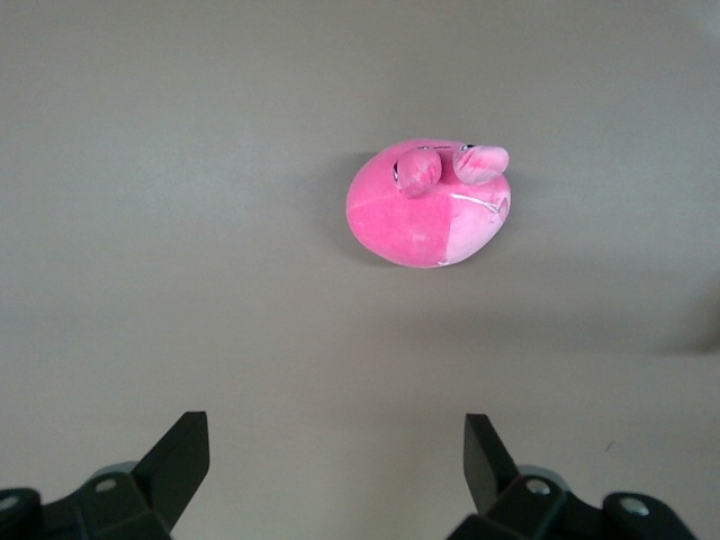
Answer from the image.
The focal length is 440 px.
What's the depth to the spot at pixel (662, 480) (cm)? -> Approximately 65.4 cm.
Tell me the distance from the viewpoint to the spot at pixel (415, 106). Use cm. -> The spot at pixel (415, 106) sits about 57.4 cm away.
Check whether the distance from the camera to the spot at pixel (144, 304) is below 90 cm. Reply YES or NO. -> YES.
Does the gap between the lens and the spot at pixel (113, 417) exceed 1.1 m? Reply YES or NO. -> NO.
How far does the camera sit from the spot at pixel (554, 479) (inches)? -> I'd say 4.6 in.
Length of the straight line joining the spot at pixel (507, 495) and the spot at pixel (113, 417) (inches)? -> I'd say 26.9 in.
